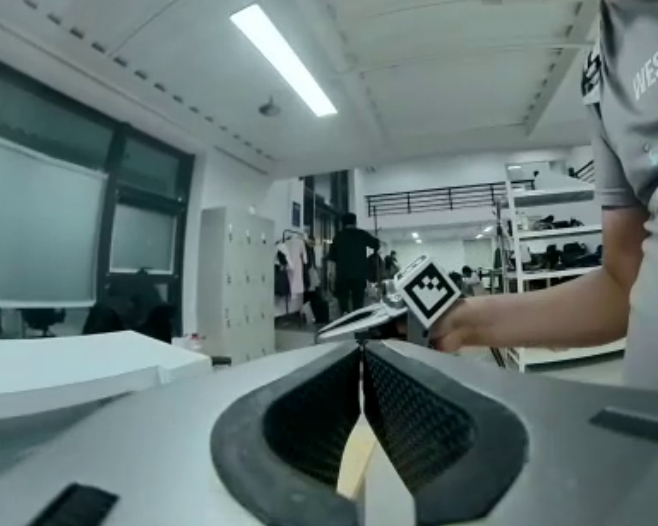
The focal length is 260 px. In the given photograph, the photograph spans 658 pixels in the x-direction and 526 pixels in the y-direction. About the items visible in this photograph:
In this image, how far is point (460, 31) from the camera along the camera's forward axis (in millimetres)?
1327

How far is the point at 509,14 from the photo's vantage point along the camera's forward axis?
1056 mm

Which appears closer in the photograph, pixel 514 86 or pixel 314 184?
pixel 514 86

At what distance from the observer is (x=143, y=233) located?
102.11 inches

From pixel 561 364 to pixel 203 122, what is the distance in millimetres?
4959

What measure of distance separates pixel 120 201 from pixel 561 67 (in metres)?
4.501

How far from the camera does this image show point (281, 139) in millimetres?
3320

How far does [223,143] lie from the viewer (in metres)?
3.078

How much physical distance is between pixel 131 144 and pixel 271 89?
1689 mm

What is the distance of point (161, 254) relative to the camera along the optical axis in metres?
2.822

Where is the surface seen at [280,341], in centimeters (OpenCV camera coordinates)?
(-72.0, 116.5, 383.2)

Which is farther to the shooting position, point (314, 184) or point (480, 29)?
point (314, 184)

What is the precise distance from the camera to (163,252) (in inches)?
111.65

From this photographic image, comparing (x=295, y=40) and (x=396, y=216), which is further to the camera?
(x=396, y=216)

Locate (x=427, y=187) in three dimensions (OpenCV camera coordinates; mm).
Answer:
(2076, -1563, 5024)

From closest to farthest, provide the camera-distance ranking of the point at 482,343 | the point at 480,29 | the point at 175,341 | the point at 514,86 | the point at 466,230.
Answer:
the point at 482,343
the point at 480,29
the point at 514,86
the point at 175,341
the point at 466,230

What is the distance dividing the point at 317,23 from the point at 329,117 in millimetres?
1515

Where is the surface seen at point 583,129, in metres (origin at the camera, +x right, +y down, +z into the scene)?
(3.338, -1.632, 2.145)

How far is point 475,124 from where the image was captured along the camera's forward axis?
2.644m

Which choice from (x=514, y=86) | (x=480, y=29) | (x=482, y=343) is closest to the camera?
(x=482, y=343)

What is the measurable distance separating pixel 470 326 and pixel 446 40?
2269 millimetres

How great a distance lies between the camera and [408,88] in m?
2.111

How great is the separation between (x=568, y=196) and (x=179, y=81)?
448.0 cm
